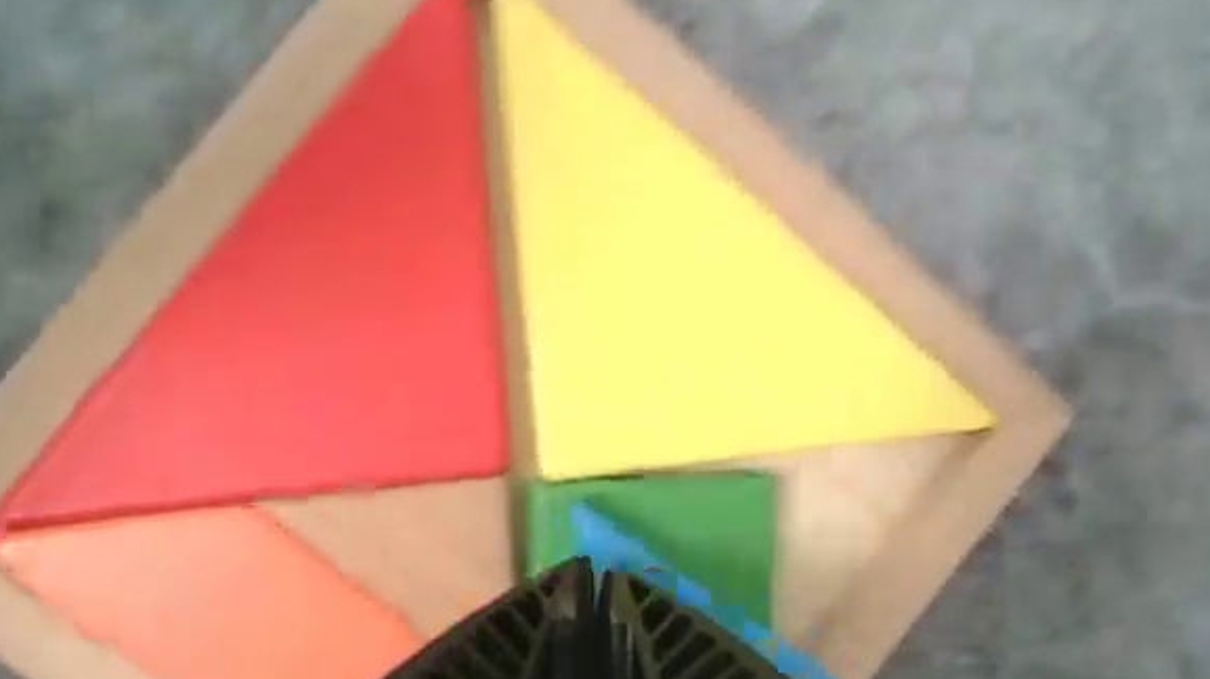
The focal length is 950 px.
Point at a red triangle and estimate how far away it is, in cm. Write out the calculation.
Position in the image: (323, 355)
Endpoints: (218, 242), (492, 474)
Span in the image = √((492 - 218)² + (474 - 242)²) = 359 px
Physical span ≈ 4.8 cm
Depth = focal length · physical span / span in the image = 950 · 4.8 / 359 = 12.7 cm
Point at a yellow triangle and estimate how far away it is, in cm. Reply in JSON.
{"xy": [693, 334], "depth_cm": 13.8}
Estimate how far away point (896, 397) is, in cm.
14.2
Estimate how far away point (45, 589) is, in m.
0.127
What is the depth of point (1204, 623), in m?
0.158
